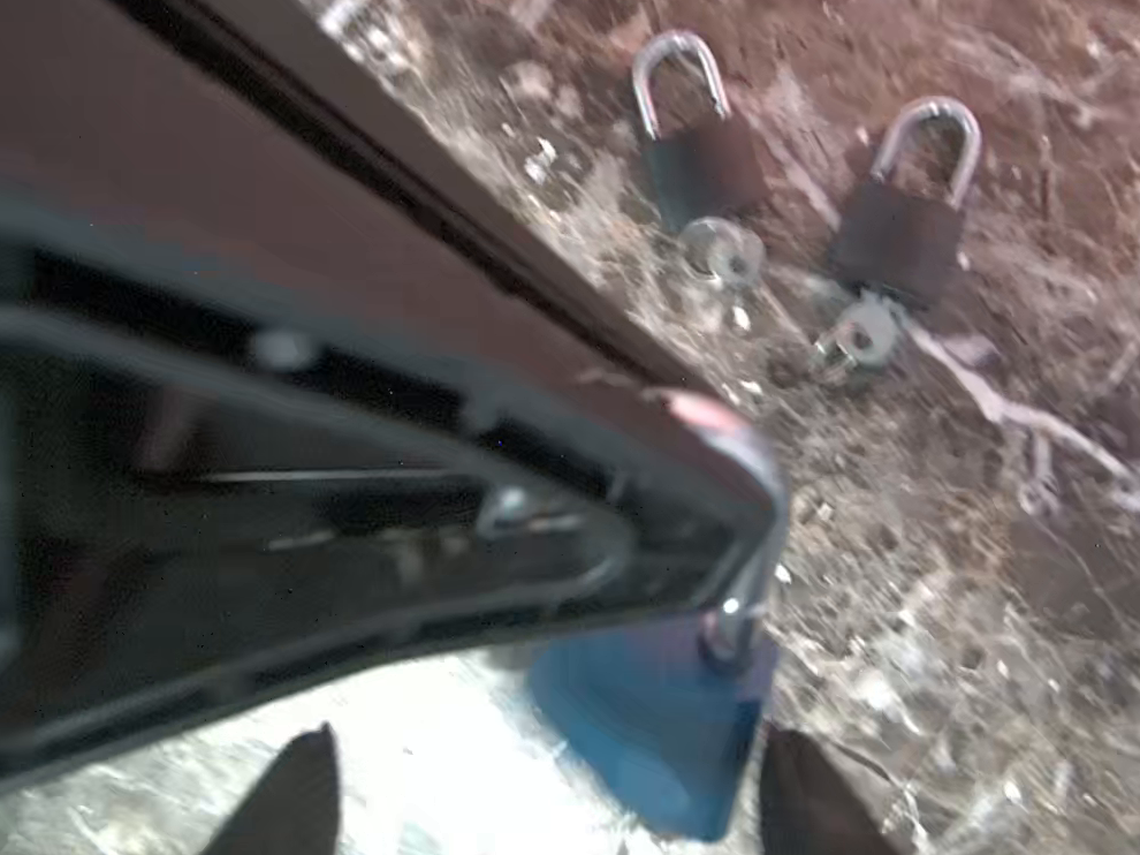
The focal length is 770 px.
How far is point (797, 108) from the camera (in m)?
0.243
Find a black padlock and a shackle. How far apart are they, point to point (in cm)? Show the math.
Black padlock: at (891, 252), depth ≈ 22.3 cm
Shackle: at (677, 40), depth ≈ 24.5 cm
Difference across the image ≈ 8.7 cm
Depth difference = 24.5 - 22.3 = 2.2 cm
Straight-line distance = √(difference across the image² + depth difference²) = √(8.7² + 2.2²) = 9.0 cm
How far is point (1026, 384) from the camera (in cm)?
22.5
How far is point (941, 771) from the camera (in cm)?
21.7
